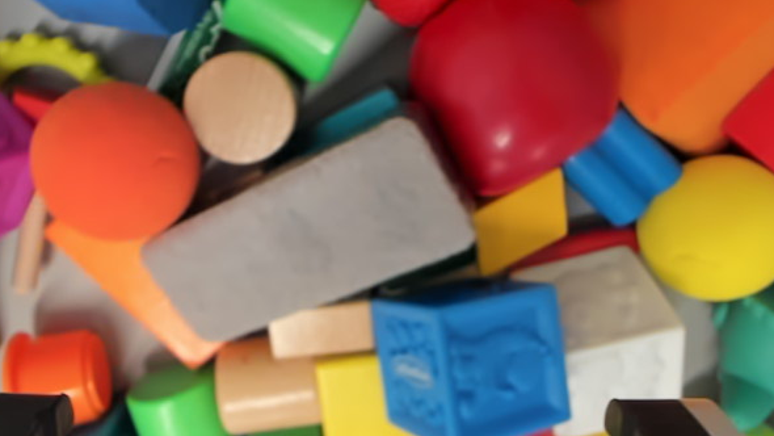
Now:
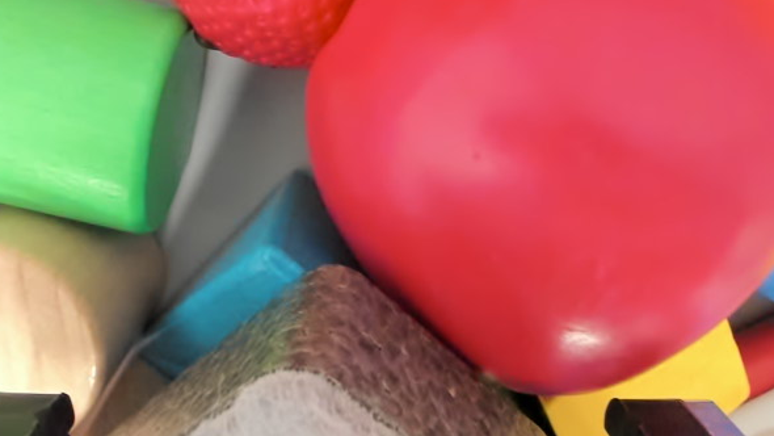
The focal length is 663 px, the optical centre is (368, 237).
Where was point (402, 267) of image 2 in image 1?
[440, 113]
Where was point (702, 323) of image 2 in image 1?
[545, 161]
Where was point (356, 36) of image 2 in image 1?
[448, 19]
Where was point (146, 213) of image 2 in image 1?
[327, 71]
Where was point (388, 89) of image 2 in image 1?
[456, 42]
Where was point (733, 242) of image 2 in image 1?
[563, 131]
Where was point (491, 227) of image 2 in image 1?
[480, 102]
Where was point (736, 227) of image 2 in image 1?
[565, 126]
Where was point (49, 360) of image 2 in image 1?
[268, 122]
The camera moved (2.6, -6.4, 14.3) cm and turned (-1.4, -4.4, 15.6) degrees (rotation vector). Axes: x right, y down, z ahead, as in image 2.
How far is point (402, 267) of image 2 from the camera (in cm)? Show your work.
Same point in image 1: (440, 113)
Lens distortion: small
Without the rotation = (440, 113) rotated by (1.4, 4.4, -15.6) degrees = (453, 73)
Shift in y = 73 − 267 = -194 px
Pixels from centre = 73 − 237 = -164 px
Depth = (focal length × move down − pixels from centre × move ahead) / shift = (663 × (-6.4) − (-164) × 14.3) / (-194) = (-4243.2 − (-2345.2)) / (-194) = -1898 / (-194) = 9.8 cm
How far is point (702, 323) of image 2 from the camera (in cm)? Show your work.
Same point in image 1: (545, 161)
Lens distortion: small
Without the rotation = (545, 161) rotated by (1.4, 4.4, -15.6) degrees = (571, 90)
Shift in y = 90 − 323 = -233 px
Pixels from centre = 90 − 237 = -147 px
Depth = (focal length × move down − pixels from centre × move ahead) / shift = (663 × (-6.4) − (-147) × 14.3) / (-233) = (-4243.2 − (-2102.1)) / (-233) = -2141.1 / (-233) = 9.2 cm
